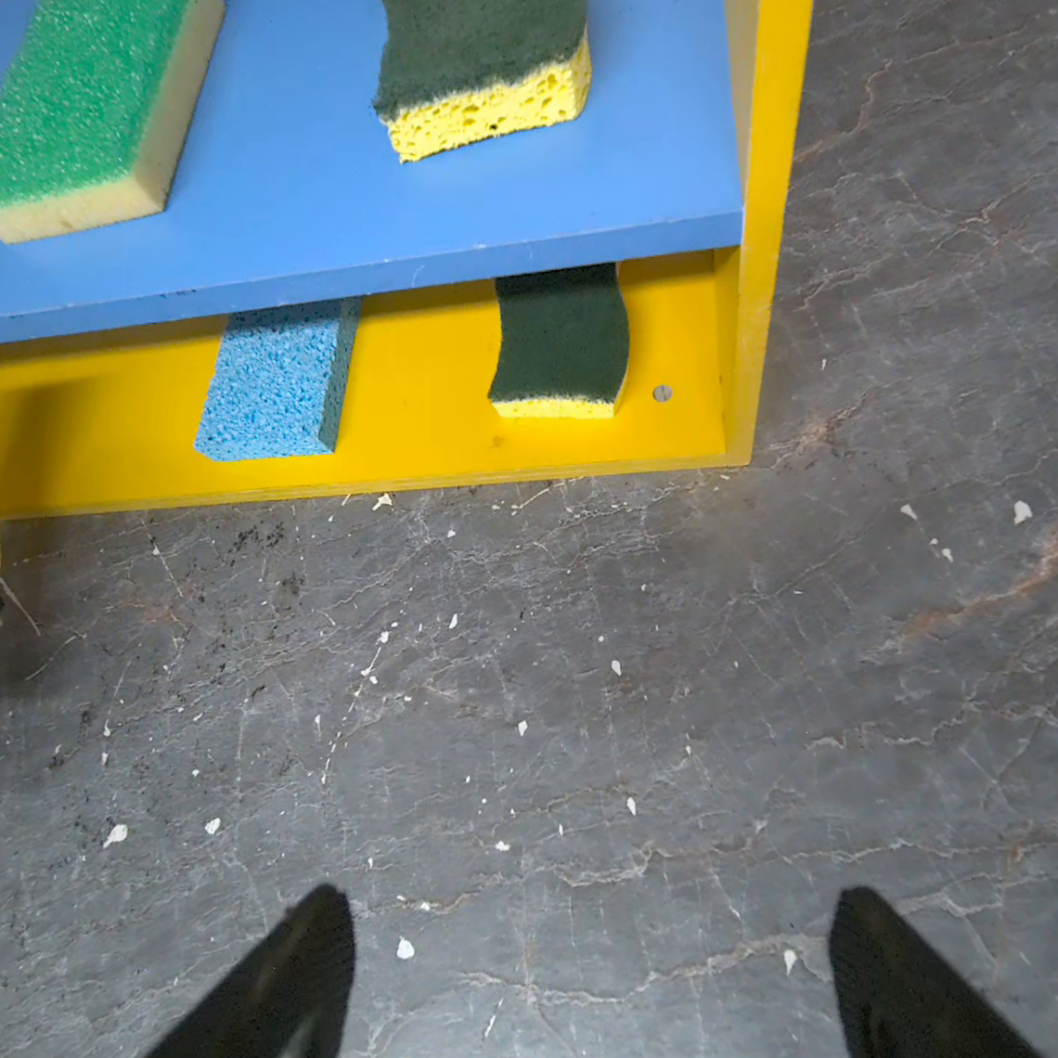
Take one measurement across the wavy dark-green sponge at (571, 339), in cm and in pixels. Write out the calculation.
Real span ≈ 6.7 cm
Opposite edges: (501, 338), (630, 340)
Span in the image = √((630 - 501)² + (340 - 338)²) = 129 px
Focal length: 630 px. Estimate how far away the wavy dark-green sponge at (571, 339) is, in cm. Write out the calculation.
Distance = focal length · real span / span in the image = 630 · 6.7 / 129 = 32.7 cm
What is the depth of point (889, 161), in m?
0.364
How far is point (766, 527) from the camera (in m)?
0.302
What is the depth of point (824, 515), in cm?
29.8
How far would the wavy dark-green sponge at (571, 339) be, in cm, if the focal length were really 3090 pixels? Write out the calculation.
Distance = focal length · real span / span in the image = 3090 · 6.7 / 129 = 160.5 cm
